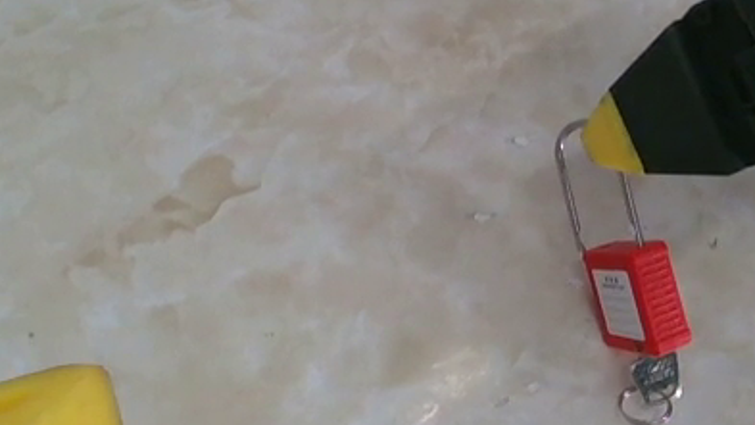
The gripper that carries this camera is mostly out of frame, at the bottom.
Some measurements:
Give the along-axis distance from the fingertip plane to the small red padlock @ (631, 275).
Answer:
around 0.192m
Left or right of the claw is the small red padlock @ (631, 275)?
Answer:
right
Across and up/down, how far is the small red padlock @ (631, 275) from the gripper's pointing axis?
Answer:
right: 0.082m, down: 0.123m
